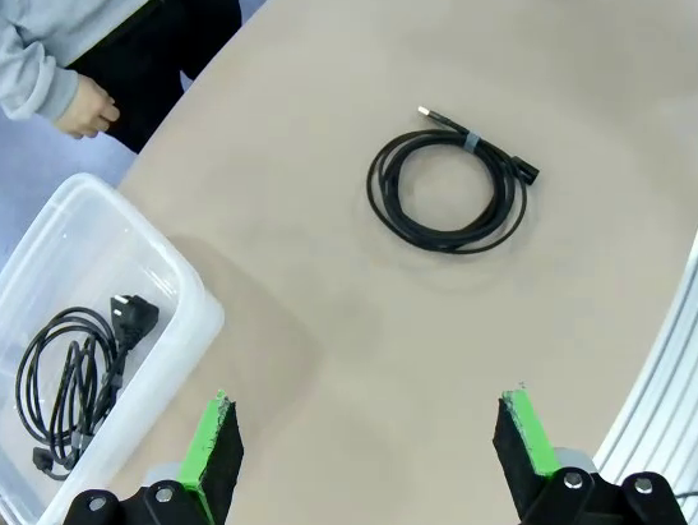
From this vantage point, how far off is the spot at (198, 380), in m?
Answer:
Around 0.438 meters.
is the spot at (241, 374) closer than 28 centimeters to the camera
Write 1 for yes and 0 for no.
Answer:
0
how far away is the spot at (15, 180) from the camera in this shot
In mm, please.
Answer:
Around 1739 millimeters.
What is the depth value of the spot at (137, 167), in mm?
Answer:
Around 516 millimeters.
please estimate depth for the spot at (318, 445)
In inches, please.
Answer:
Around 16.0 inches.
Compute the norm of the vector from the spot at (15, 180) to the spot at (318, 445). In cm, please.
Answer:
Around 209.9 centimeters.
